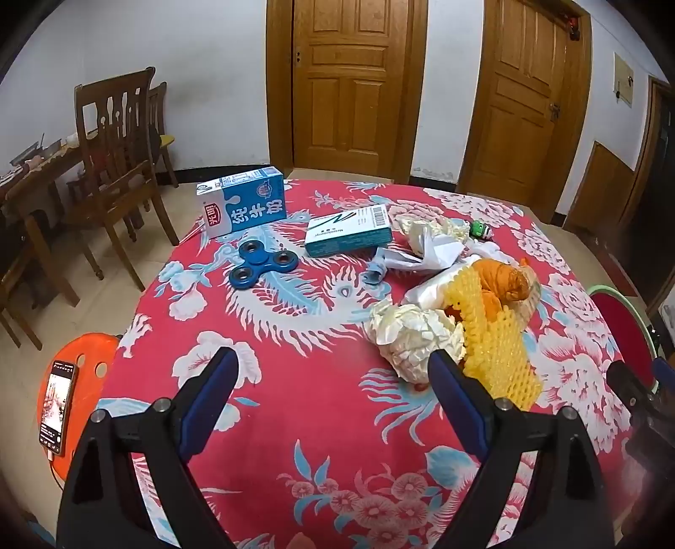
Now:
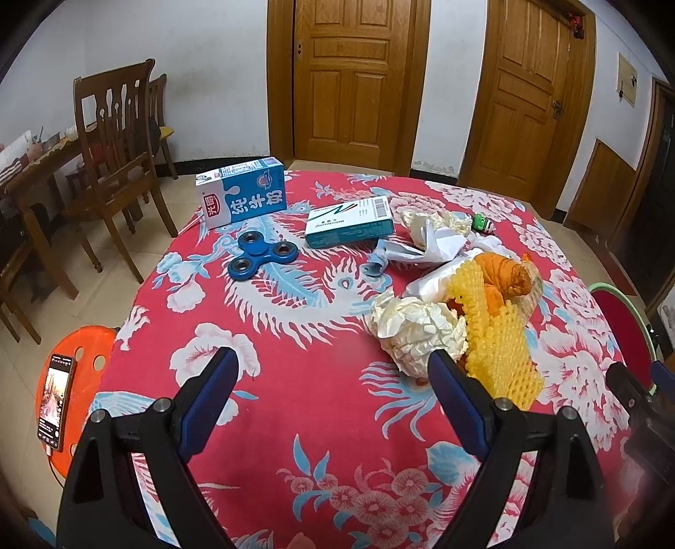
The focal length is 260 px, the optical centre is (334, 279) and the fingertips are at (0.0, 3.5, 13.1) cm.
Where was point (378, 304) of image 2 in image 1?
[377, 311]
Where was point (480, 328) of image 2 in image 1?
[478, 333]
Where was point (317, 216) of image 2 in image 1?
[316, 225]
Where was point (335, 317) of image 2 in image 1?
[335, 325]
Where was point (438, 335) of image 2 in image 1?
[435, 341]
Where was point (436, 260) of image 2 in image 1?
[434, 267]
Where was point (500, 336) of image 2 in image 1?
[497, 341]
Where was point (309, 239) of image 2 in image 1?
[309, 248]
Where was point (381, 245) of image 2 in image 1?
[379, 254]
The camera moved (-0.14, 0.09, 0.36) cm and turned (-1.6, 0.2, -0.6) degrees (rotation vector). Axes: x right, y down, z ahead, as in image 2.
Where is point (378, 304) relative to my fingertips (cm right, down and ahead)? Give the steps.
In image 1: (377, 311)
Lens distortion: small
Without the rotation = (377, 311) rotated by (1.6, -0.2, 0.6) degrees = (376, 304)
Disparity in x = 376 - 378 = -2 px, too small to triangulate
Depth by eye ≈ 17.6 cm
Right of the camera = (x - centre x) · depth / focal length = (378 - 334) · 17.6 / 260 = 3.0 cm
Down from the camera = (y - centre y) · depth / focal length = (304 - 279) · 17.6 / 260 = 1.7 cm
Offset = (right, down, depth) - fingertips = (3.0, 1.7, 17.6) - (0.0, 3.5, 13.1) = (3.0, -1.8, 4.5) cm
Between the fingers? no
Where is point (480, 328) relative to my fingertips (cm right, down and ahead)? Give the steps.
In image 1: (478, 333)
Lens distortion: too large to triangulate
Depth by eye ≈ 15.1 cm
Right of the camera ≈ 9.7 cm
Down from the camera ≈ 3.2 cm
Offset = (right, down, depth) - fingertips = (9.7, 3.2, 15.1) - (0.0, 3.5, 13.1) = (9.7, -0.3, 2.0) cm
Between the fingers? no
